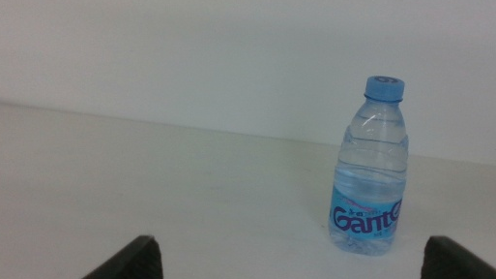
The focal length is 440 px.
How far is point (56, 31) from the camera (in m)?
0.674
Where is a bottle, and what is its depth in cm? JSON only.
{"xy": [371, 165], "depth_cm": 37.7}
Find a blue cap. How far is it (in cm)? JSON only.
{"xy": [384, 87], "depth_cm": 35.1}
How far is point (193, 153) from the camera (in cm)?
60.4
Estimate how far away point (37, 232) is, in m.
0.421
